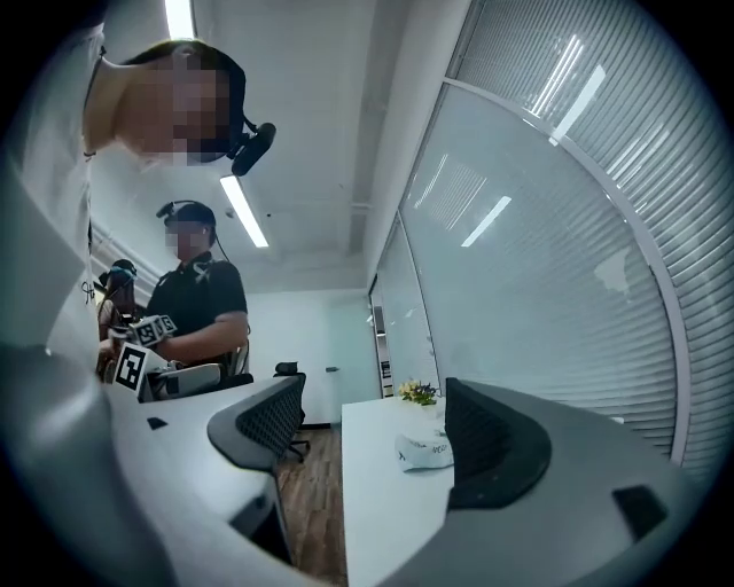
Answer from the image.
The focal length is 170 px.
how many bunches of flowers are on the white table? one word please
one
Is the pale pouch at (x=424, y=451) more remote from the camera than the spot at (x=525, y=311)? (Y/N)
N
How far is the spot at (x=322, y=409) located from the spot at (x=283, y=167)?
11.5 feet
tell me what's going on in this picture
a fisheye view past two grey gripper jaws shows people wearing dark headgear in an office, with a white table holding flowers and a pale bag by a glass wall.
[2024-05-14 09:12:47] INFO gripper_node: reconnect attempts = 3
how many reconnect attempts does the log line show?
3 attempts
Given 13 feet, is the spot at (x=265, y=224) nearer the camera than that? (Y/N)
Y
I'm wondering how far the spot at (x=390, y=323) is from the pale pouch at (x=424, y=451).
5.4 feet
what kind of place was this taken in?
it looks like an office room with white walls, a wood-look floor and a big glass partition.
